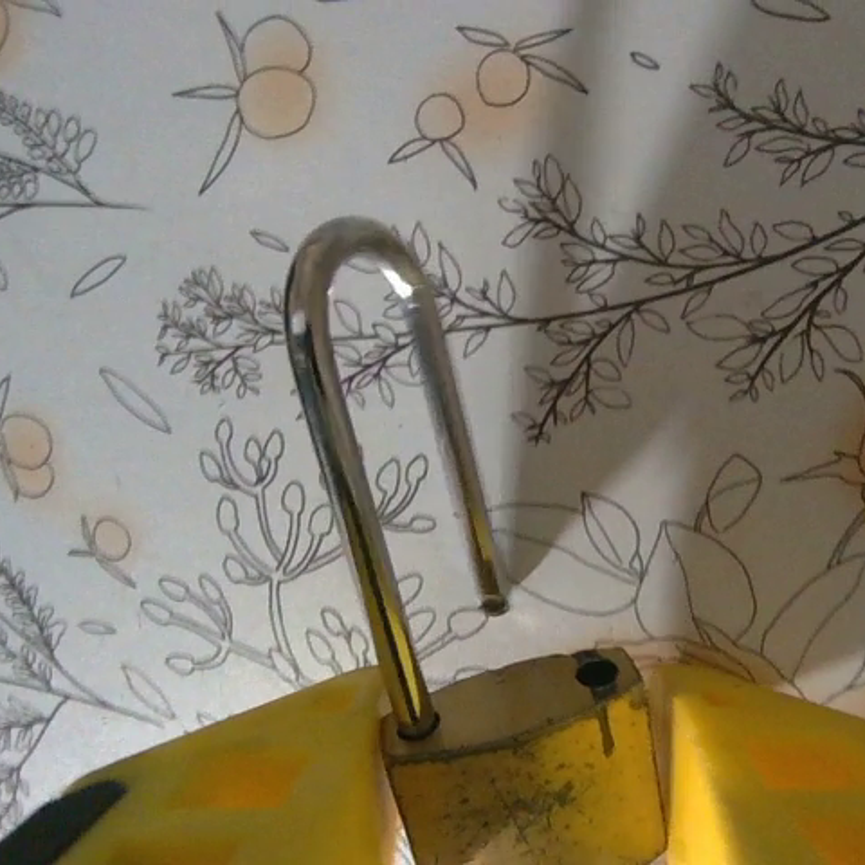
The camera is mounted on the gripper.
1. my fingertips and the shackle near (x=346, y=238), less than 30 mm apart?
Nope
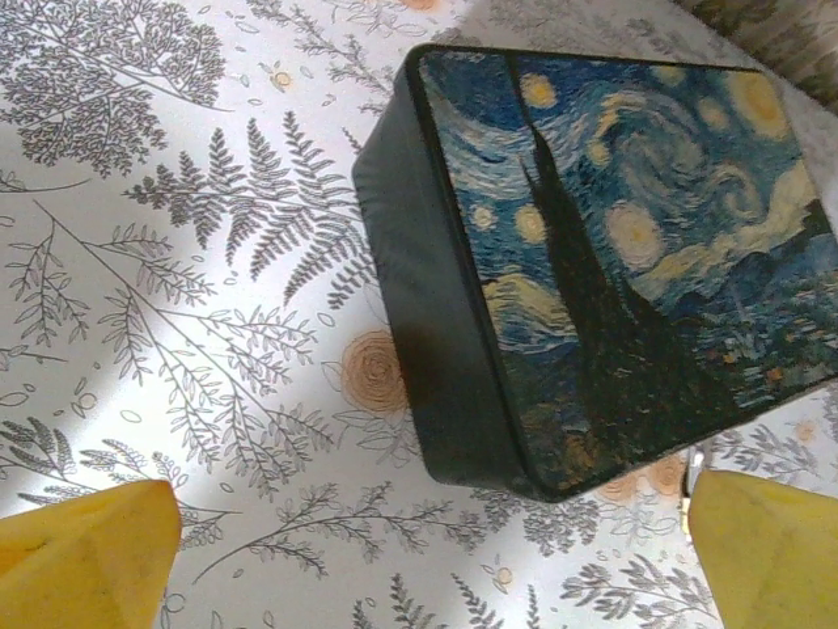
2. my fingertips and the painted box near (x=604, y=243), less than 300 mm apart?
Yep
